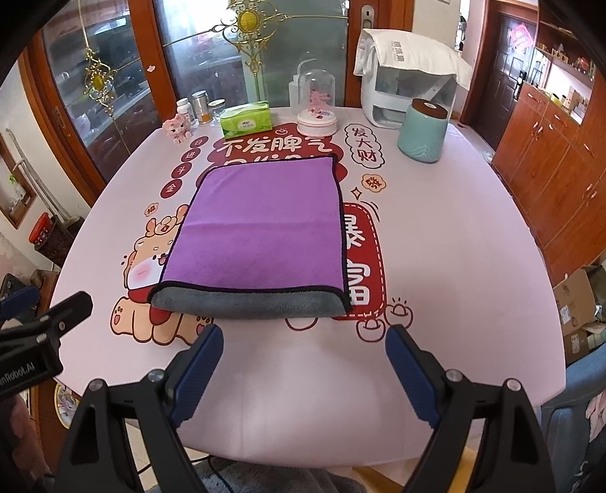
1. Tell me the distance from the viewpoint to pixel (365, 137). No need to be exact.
~22 inches
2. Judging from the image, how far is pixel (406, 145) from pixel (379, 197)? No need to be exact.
~8 inches
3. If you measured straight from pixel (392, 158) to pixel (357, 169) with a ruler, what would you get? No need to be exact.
~4 inches
